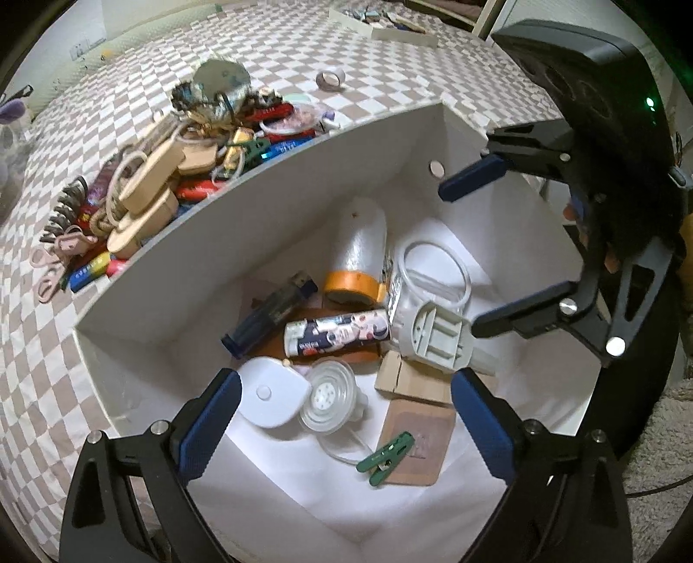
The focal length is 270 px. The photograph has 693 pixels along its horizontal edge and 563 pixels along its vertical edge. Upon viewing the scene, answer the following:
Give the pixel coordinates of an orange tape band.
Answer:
[351,288]

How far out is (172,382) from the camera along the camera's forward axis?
0.166m

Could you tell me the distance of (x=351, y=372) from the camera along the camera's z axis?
0.178 meters

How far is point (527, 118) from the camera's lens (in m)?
0.443

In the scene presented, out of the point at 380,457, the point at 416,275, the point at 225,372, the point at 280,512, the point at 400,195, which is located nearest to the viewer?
the point at 225,372

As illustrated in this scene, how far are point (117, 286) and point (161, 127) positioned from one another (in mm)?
263

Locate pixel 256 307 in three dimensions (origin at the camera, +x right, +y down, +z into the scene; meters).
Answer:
(-0.068, 0.008, 0.200)

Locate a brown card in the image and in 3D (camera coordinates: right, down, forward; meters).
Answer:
(416, 438), at (0.061, 0.120, 0.197)

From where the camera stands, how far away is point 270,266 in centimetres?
22.6

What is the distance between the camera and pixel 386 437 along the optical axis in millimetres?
196

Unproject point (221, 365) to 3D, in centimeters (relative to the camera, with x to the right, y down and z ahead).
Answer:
(-9.9, 5.6, 19.5)

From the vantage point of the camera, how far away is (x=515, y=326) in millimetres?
104

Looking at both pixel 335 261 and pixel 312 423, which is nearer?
pixel 312 423

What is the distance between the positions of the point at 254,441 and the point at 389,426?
0.112m

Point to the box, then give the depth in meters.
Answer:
(303, 173), 0.149 meters

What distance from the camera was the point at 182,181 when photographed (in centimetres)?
23.2

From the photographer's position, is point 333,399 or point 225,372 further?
point 333,399

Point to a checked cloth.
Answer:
(65,390)

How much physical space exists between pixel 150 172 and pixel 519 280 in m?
0.389

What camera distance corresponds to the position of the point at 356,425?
0.204m
